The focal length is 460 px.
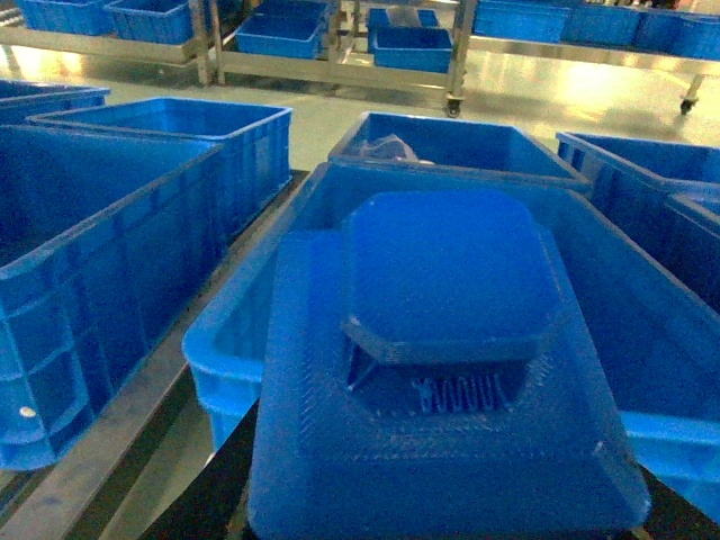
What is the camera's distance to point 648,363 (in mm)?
351

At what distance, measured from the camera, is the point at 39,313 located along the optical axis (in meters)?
0.299

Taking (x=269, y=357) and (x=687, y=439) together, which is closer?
(x=269, y=357)

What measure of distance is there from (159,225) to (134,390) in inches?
6.61

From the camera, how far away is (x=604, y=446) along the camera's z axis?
0.197 ft

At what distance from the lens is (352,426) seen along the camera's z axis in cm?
6.0

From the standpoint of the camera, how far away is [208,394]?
22.4 centimetres

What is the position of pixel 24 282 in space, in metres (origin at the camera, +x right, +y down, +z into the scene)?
(-0.218, 0.002, 0.282)

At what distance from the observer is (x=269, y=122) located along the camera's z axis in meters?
0.856

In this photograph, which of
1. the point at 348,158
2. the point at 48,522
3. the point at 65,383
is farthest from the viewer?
the point at 348,158

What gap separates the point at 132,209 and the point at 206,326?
222mm

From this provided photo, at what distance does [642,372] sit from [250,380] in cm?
30.8

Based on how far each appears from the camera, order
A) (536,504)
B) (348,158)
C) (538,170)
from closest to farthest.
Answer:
(536,504)
(348,158)
(538,170)

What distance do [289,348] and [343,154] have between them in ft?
1.997

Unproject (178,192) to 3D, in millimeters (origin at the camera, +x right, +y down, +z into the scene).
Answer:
(-212, -95, 497)

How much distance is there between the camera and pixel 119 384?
0.402m

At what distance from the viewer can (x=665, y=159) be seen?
98.7cm

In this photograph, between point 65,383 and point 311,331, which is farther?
point 65,383

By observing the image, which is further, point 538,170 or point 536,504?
point 538,170

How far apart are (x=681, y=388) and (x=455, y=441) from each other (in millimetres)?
327

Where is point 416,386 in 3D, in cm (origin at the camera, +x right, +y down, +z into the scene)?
(0.6, 1.5, 6.2)

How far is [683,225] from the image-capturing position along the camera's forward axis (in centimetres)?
55.5

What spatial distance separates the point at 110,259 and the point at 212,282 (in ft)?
0.754
